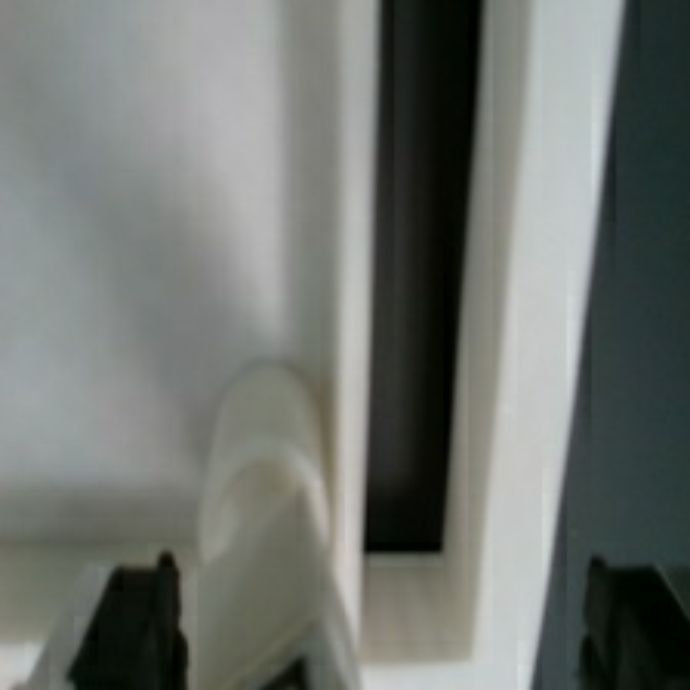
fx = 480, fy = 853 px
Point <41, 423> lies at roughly five inches from the camera.
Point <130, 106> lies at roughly five inches from the camera.
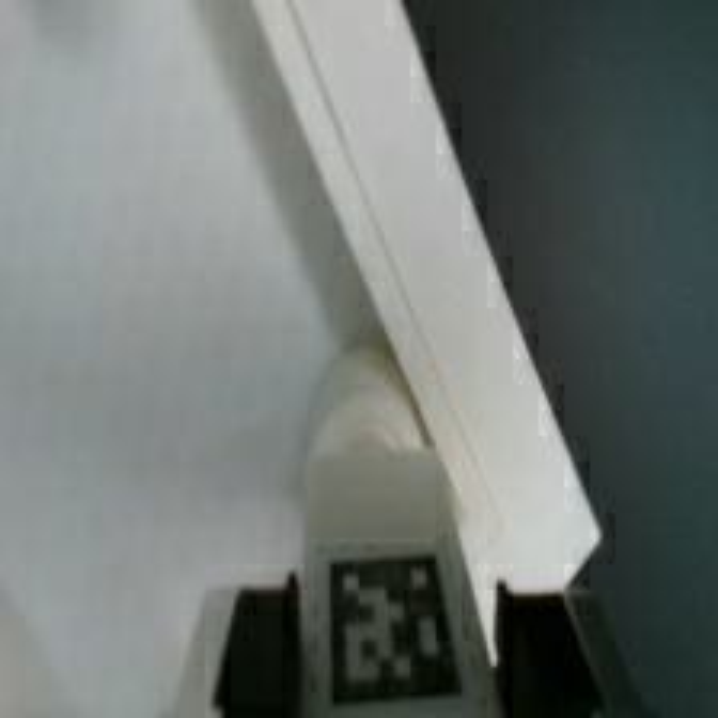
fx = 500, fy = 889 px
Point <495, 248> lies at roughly six inches from the camera.
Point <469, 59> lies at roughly six inches from the camera.
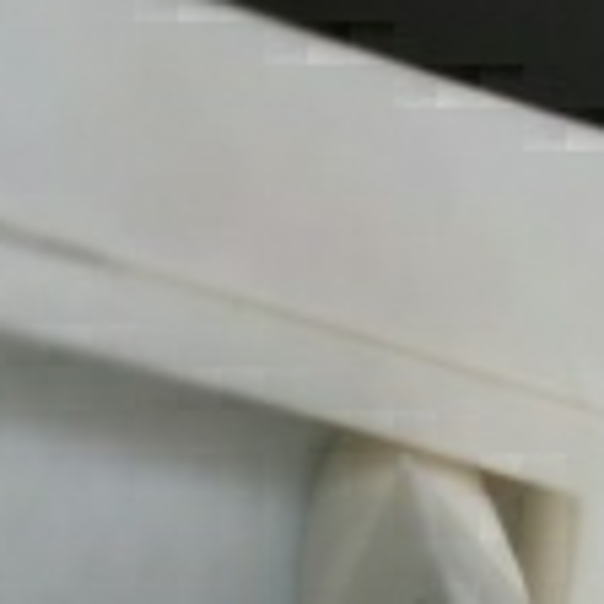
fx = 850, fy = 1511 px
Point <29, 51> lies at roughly four inches from the camera.
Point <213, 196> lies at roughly four inches from the camera.
